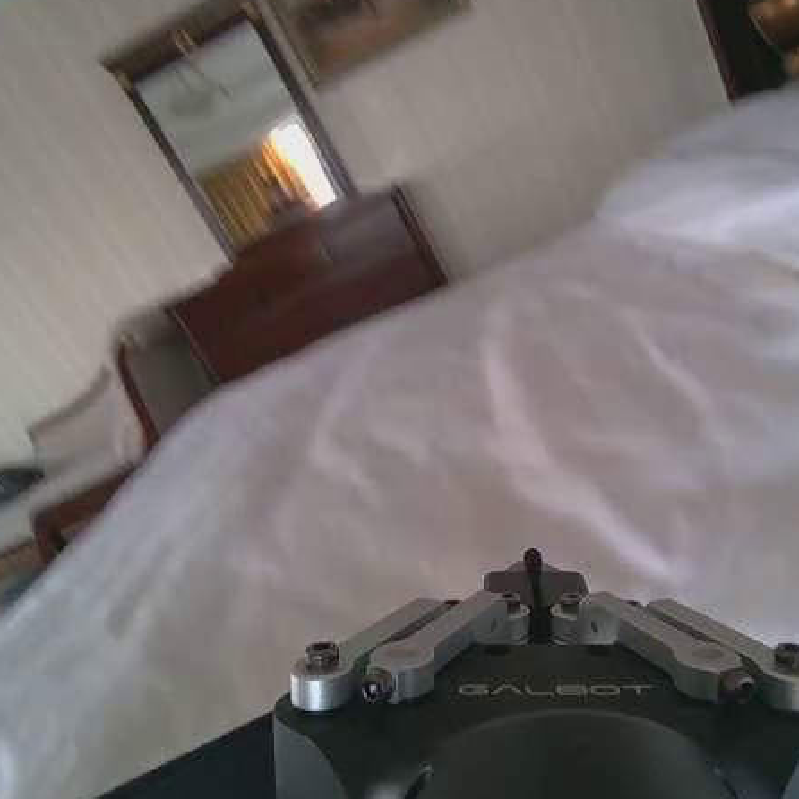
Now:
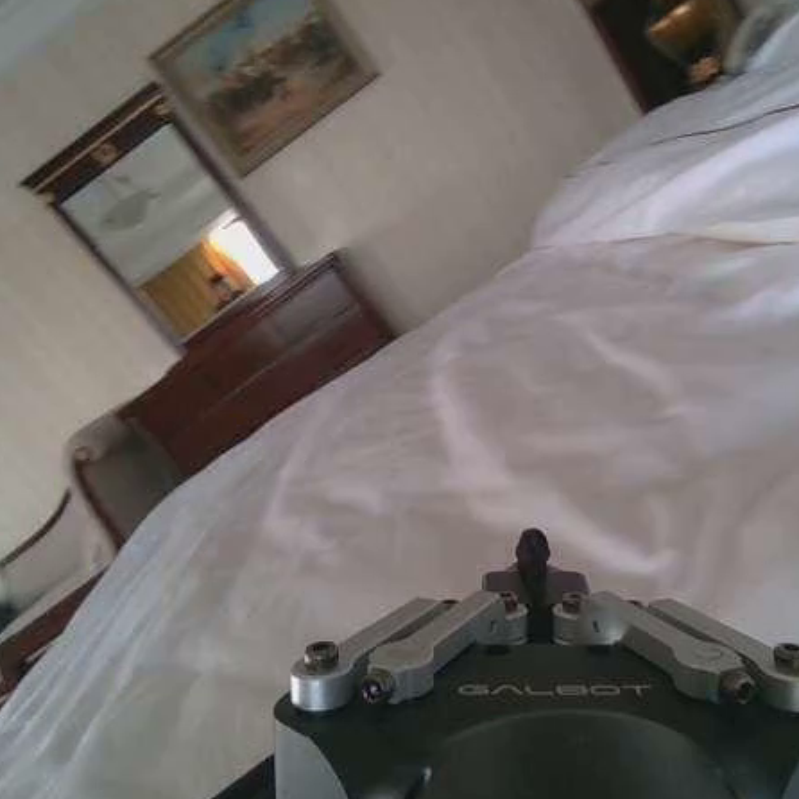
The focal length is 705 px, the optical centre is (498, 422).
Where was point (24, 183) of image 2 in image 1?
[100, 58]
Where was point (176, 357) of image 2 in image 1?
[226, 260]
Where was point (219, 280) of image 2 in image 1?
[274, 183]
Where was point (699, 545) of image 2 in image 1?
[711, 560]
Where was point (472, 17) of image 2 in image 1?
out of view
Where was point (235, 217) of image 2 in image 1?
[300, 126]
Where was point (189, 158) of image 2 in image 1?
[265, 60]
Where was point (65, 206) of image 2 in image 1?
[137, 87]
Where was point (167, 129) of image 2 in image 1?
[248, 26]
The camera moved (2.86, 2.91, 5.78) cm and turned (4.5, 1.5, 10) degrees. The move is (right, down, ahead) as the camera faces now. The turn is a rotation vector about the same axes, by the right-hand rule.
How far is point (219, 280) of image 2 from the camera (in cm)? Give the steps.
In image 1: (274, 183)
Lens distortion: small
Without the rotation = (274, 183) rotated by (-4.5, -1.5, -10) degrees = (225, 284)
Disparity in x = 225 − 219 = 6 px, too small to triangulate
Estimated depth ≈ 324.9 cm
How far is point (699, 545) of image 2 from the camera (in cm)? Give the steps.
In image 1: (711, 560)
Lens distortion: small
Without the rotation = (711, 560) rotated by (-4.5, -1.5, -10) degrees = (720, 579)
Disparity in y = 579 − 545 = 34 px
Pixels from centre = 579 − 422 = 157 px
Depth = (focal length × move down − pixels from centre × move ahead) / disparity = (705 × 2.91 − 157 × 5.78) / 34 = (2051.55 − 907.46) / 34 = 1144.09 / 34 = 33.6 cm
